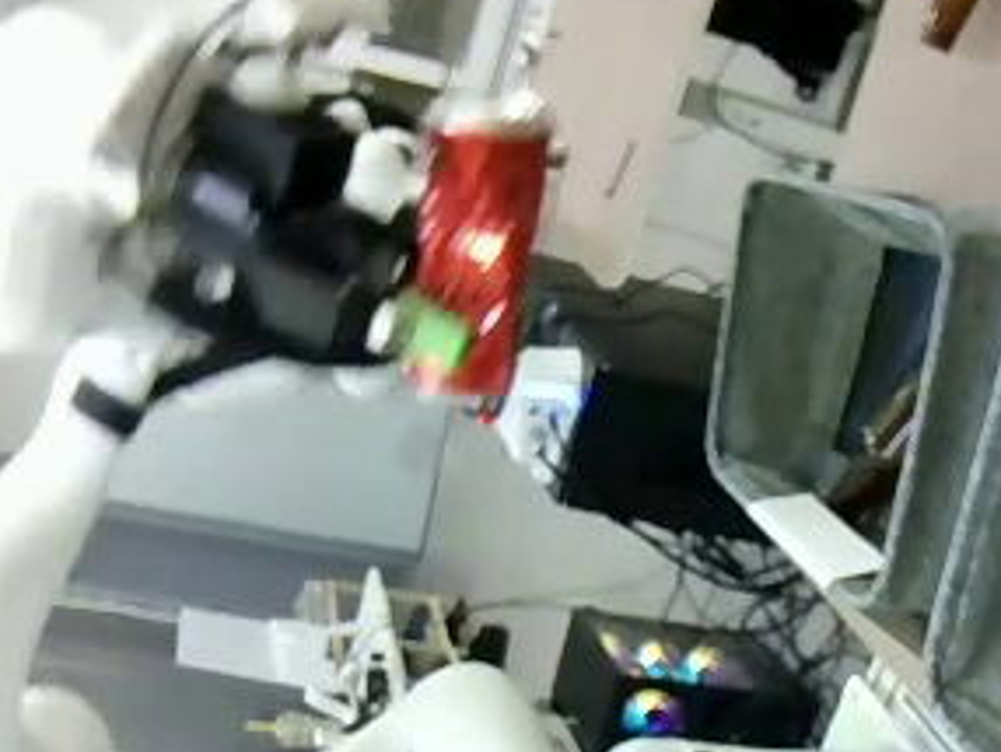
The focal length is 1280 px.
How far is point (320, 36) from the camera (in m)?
0.547
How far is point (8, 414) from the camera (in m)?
5.075
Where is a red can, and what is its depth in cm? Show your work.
Location: (477, 246)
Edge pixels: (454, 392), (496, 98)
Apparent size = √((496 - 454)² + (392 - 98)²) = 297 px
True size ≈ 13.1 cm
Distance from the camera = focal length × true size / apparent size = 1280 × 13.1 / 297 = 56.5 cm
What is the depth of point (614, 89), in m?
1.942
